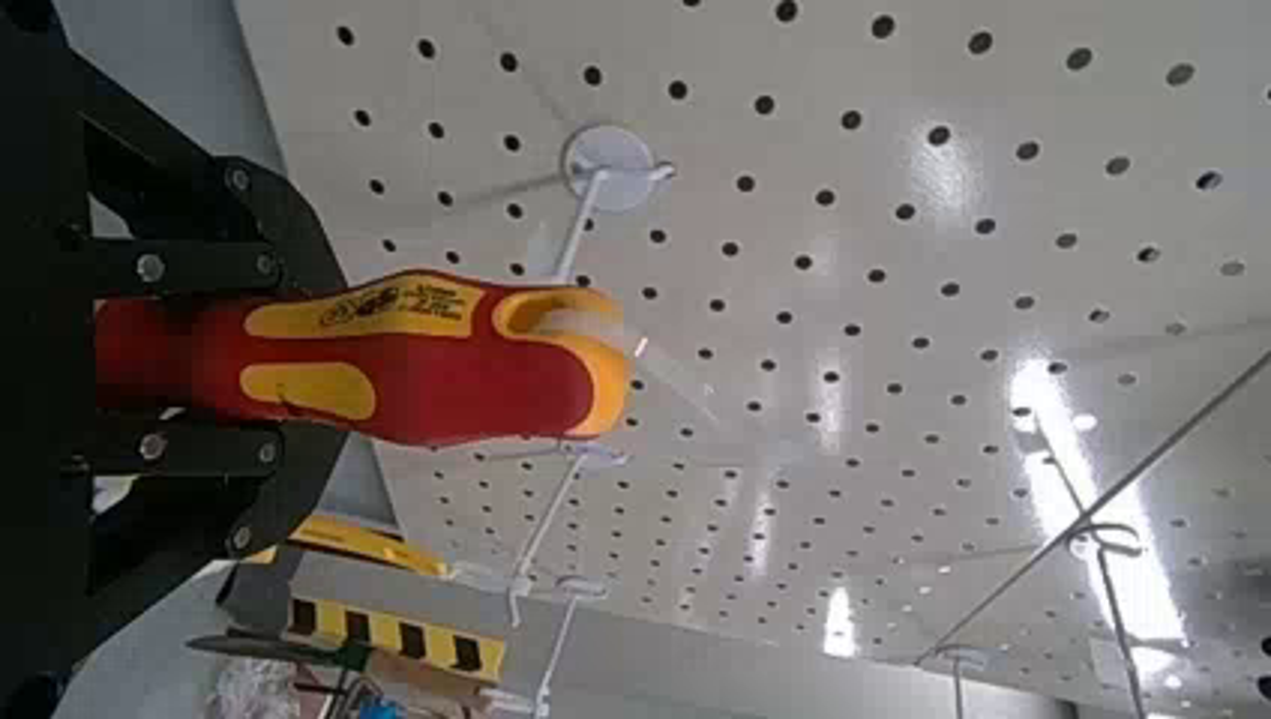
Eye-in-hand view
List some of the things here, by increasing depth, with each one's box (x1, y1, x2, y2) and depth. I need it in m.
white metal hook: [552, 126, 674, 285], 0.236 m
white metal hook: [1067, 524, 1148, 719], 0.351 m
white metal hook: [935, 644, 989, 719], 0.469 m
white metal hook: [534, 575, 609, 719], 0.484 m

